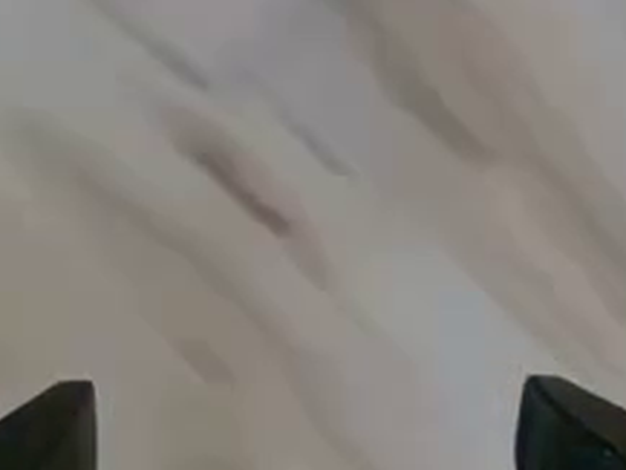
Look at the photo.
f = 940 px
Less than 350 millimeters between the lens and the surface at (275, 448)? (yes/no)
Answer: Yes.
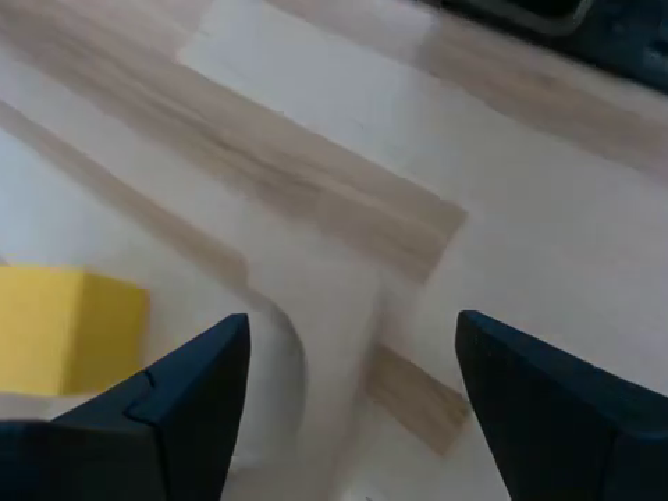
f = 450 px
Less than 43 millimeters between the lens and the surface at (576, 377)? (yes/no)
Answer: No.
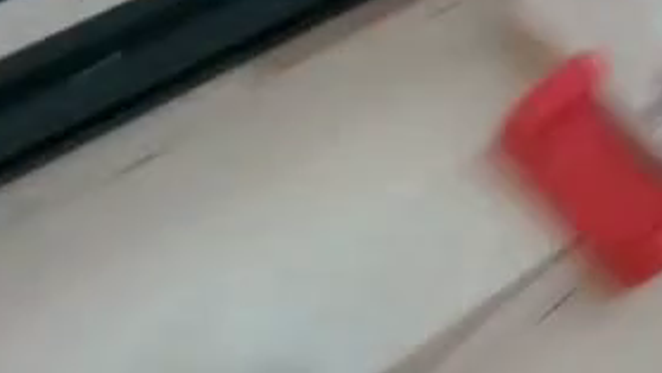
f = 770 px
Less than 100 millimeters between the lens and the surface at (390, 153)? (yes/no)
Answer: No.
